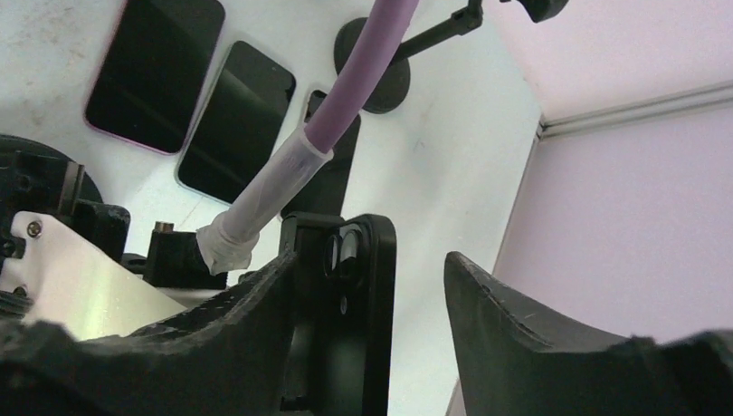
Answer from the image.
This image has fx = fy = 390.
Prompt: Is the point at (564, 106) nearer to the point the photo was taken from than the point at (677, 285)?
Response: no

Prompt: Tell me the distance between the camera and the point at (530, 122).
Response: 738 millimetres

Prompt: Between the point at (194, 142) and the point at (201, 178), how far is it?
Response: 30 millimetres

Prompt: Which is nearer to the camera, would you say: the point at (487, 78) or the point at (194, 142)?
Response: the point at (194, 142)

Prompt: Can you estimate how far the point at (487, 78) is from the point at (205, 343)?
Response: 666 millimetres

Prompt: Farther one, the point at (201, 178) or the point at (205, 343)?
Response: the point at (201, 178)

